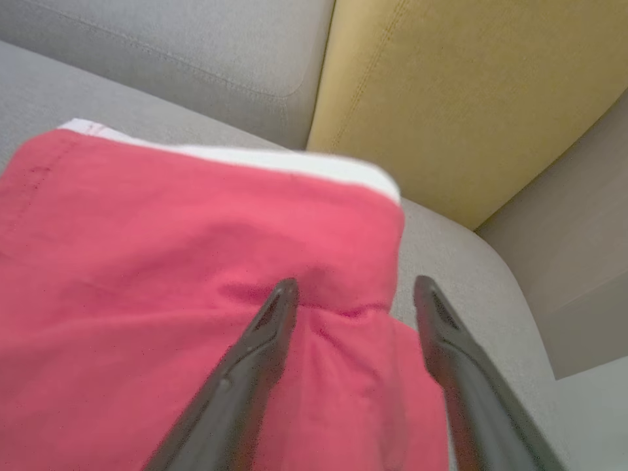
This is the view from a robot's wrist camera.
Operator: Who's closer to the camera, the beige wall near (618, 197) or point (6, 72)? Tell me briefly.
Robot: Going with point (6, 72).
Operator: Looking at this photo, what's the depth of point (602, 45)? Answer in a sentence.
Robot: The camera is 302 mm from point (602, 45).
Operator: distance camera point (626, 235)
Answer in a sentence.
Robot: It's 315 mm away.
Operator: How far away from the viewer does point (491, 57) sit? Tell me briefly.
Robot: Approximately 324 mm.
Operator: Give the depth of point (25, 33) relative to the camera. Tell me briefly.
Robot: 406 mm from the camera.
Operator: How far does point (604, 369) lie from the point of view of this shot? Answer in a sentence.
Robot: The depth is 480 mm.
